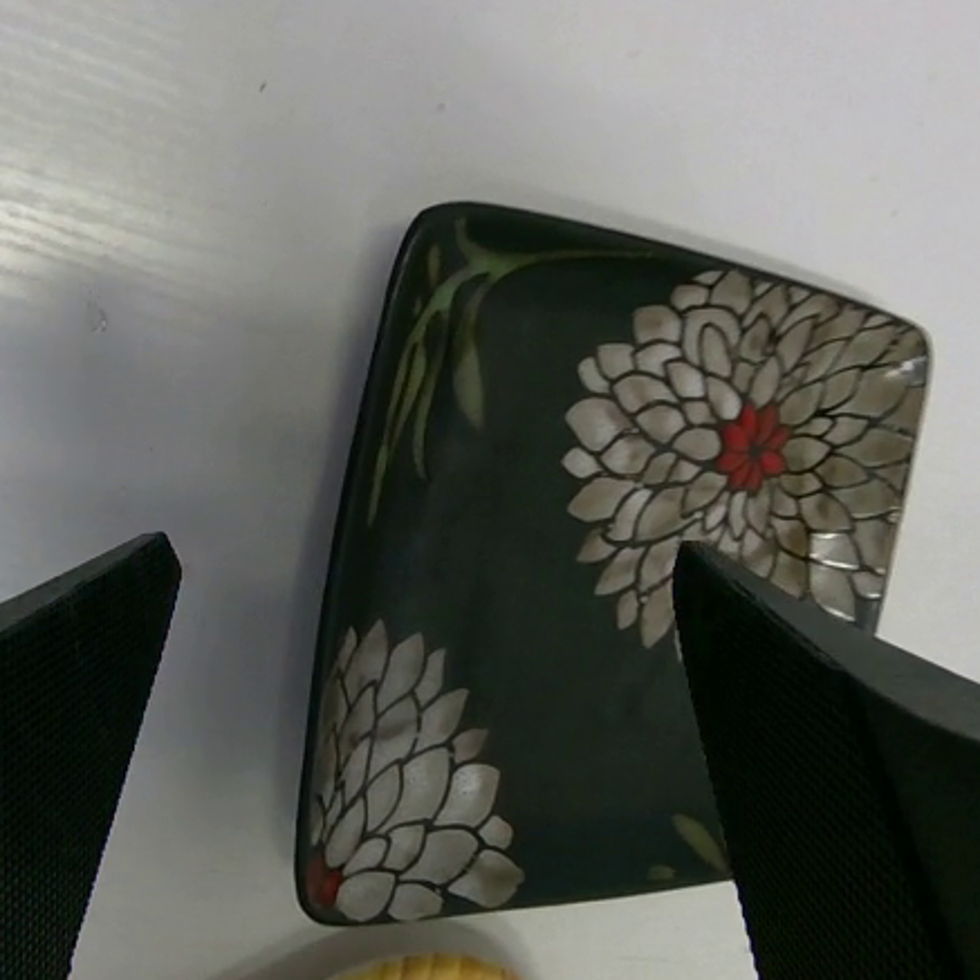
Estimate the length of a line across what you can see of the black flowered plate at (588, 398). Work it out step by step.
True size ≈ 19.2 cm
Opposite edges: (540, 903), (673, 250)
Apparent size = √((673 - 540)² + (903 - 250)²) = 666 px
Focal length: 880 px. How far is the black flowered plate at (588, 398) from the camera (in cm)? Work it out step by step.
Depth = focal length · true size / apparent size = 880 · 19.2 / 666 = 25.4 cm
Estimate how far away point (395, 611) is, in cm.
23.5
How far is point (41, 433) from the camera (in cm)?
20.2
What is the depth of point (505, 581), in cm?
25.3
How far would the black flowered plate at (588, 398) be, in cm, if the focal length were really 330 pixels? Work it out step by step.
Depth = focal length · true size / apparent size = 330 · 19.2 / 666 = 9.5 cm
